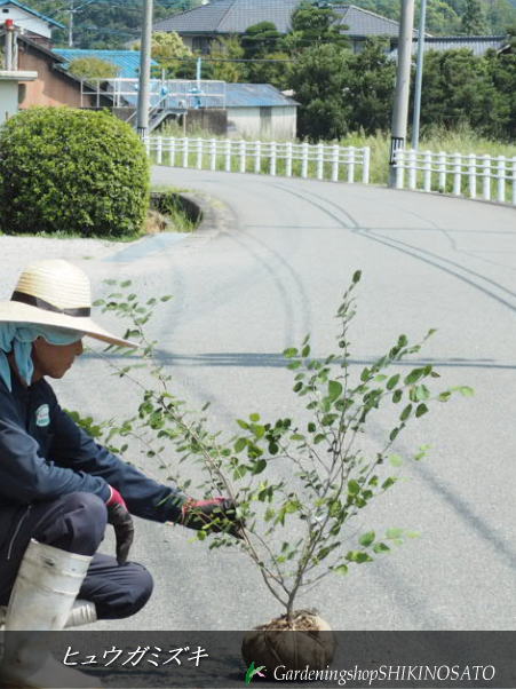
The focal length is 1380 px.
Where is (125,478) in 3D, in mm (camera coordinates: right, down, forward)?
(-427, 432, 4430)

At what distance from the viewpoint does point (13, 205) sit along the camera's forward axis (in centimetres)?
1841

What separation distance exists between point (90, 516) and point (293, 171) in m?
38.5

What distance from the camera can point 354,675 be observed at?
4289mm

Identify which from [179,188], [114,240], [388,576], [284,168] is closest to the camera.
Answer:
[388,576]

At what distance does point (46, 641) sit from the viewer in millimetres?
3914

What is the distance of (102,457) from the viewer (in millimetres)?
4410

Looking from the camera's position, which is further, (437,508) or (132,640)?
(437,508)

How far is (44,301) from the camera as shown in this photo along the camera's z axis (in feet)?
13.2

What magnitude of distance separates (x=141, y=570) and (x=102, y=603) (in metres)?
0.18

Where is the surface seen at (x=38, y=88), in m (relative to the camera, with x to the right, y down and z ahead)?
(-10.63, -12.38, 66.69)

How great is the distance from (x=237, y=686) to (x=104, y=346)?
6283 millimetres

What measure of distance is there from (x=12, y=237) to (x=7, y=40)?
76.0ft

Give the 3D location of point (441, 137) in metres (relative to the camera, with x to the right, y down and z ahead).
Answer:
(6.45, -7.27, 48.53)

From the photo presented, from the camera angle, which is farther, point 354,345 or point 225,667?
point 354,345

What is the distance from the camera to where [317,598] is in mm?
5062

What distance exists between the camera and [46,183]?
57.9ft

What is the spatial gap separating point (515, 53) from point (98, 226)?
185 ft

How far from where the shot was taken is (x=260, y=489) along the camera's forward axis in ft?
14.4

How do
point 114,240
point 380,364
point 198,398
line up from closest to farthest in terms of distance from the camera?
point 380,364
point 198,398
point 114,240

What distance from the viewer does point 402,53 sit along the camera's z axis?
29.5 m

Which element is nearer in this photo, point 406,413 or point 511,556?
point 406,413

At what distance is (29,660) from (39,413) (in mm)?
720
